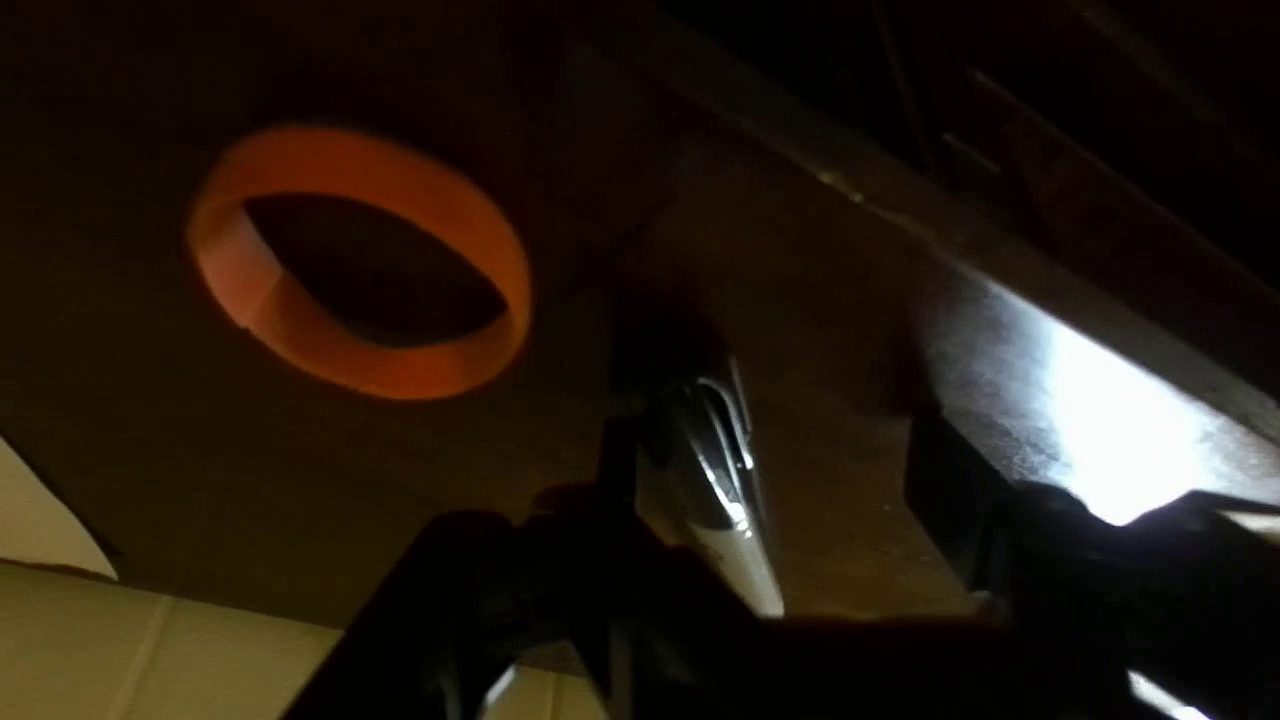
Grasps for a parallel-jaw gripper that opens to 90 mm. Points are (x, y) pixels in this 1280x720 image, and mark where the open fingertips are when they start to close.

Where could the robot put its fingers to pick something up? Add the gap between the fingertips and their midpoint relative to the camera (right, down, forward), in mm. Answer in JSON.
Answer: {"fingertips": [[125, 166], [584, 336]], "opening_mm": 76, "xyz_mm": [-44, -18, 124]}

